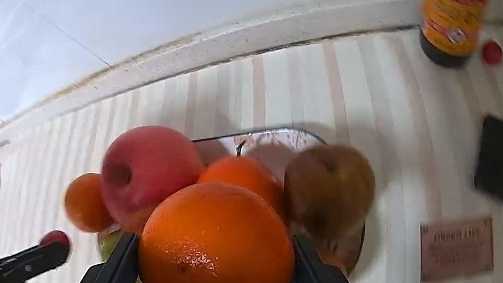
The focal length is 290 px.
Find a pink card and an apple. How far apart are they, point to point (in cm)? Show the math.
Pink card: at (457, 247), depth: about 17.0 cm
Apple: at (148, 162), depth: about 22.5 cm
Gap across the image: about 25.9 cm
Depth gap = 22.5 - 17.0 = 5.5 cm
Distance = sqrt(gap across the image^2 + depth gap^2) = sqrt(25.9^2 + 5.5^2) = 26.5 cm
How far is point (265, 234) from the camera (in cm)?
9.6
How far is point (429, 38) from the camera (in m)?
0.200
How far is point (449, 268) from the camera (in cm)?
16.8
